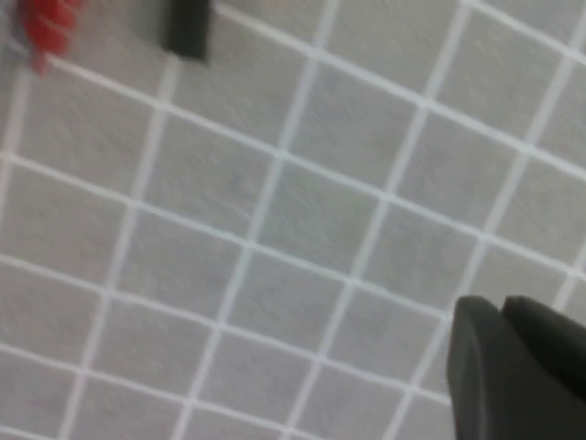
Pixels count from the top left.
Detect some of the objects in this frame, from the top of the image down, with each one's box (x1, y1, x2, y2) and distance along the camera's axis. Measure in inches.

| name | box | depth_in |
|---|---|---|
| black plastic object | [164, 0, 212, 61] | 8.0 |
| red object | [19, 0, 81, 73] | 7.8 |

